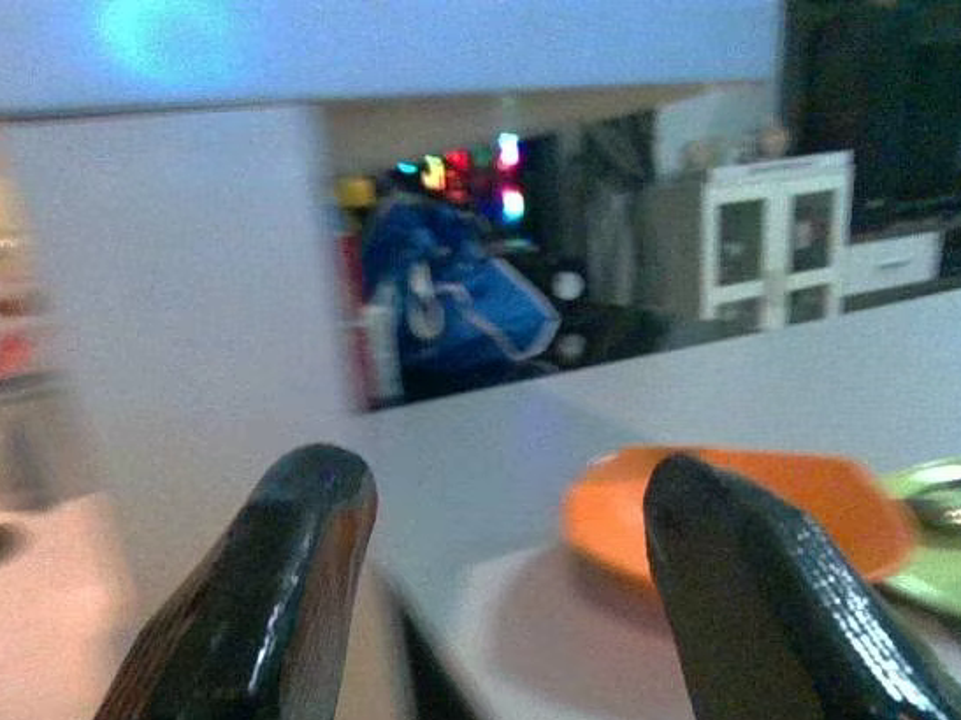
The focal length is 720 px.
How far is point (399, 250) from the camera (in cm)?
88.6
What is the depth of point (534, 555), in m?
0.484
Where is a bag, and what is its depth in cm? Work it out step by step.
Position in the image: (468, 311)
Endpoints: (372, 225), (503, 362)
Apparent size = √((503 - 372)² + (362 - 225)²) = 190 px
Real size ≈ 24.6 cm
Distance from the camera = focal length × real size / apparent size = 720 × 24.6 / 190 = 93.2 cm
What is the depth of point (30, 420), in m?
0.439
